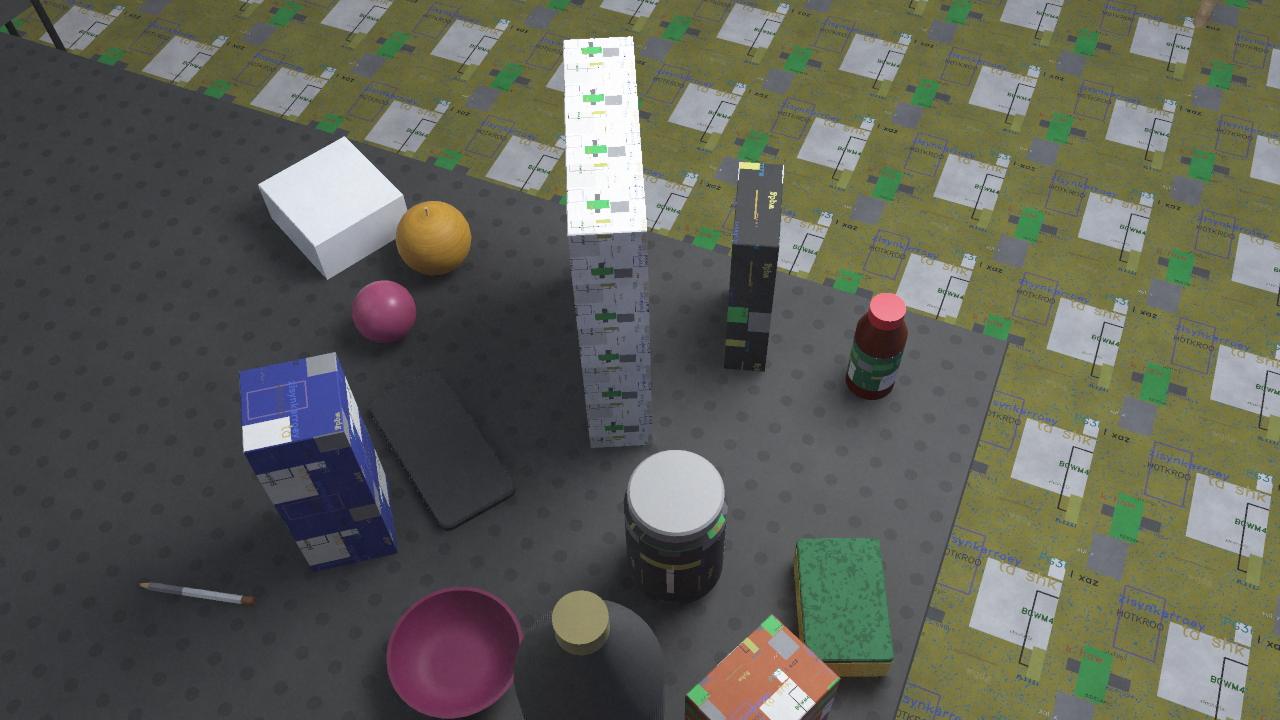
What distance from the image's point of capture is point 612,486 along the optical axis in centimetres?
101.6

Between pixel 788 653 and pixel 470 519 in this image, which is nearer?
pixel 788 653

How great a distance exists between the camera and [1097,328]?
1.98 meters

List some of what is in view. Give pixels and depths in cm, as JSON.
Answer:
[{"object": "box", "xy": [334, 206], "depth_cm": 114.0}]

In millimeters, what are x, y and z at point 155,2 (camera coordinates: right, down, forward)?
(-1044, -770, 2528)

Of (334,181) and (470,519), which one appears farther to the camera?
(334,181)

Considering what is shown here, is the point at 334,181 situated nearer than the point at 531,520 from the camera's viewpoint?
No

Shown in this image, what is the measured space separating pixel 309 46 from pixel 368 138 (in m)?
0.31

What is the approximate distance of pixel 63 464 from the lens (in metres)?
1.04

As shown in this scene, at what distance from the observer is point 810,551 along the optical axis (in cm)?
93.7

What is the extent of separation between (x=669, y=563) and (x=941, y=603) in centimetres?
94.8

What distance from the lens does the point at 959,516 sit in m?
1.79

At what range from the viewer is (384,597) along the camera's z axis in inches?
37.87

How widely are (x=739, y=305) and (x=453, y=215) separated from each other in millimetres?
301

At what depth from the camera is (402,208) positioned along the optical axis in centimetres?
116.0

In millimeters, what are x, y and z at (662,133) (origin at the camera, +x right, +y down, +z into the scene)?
(44, -438, 2270)

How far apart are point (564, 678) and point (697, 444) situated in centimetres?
42.1

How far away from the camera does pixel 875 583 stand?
92.0cm
